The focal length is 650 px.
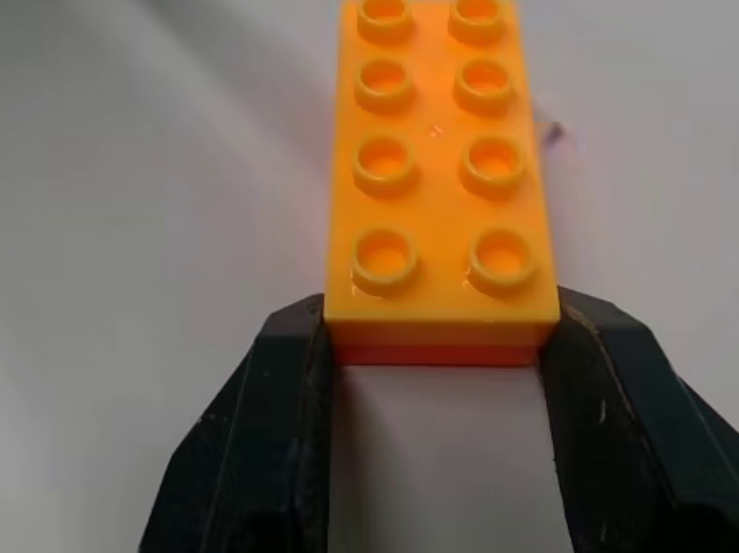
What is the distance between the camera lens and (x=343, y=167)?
9.2 centimetres

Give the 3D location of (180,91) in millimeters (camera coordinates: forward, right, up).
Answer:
(126, -38, 37)

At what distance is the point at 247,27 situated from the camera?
13.6 centimetres

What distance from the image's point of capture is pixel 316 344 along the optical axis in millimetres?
78

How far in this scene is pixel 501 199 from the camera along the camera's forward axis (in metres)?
0.089

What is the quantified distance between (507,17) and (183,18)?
0.236 ft

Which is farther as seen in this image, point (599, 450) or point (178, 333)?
point (178, 333)

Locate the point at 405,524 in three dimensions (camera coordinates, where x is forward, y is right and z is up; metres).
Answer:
(0.088, 0.005, -0.034)

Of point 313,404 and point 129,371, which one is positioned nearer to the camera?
point 313,404

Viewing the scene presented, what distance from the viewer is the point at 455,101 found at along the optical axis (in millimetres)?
97

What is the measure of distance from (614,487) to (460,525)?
2.7cm

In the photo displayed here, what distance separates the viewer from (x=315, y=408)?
0.232 ft

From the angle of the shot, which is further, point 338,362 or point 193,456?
point 338,362

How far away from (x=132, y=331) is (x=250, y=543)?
5.1 centimetres

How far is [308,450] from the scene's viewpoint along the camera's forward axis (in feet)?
0.215

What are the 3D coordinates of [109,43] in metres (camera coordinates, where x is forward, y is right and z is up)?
(0.132, -0.055, 0.049)

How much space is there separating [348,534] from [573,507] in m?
0.030

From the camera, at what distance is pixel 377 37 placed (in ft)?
0.332

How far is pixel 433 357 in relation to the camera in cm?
9.1

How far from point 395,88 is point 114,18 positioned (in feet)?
0.256

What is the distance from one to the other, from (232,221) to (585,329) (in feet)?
0.204
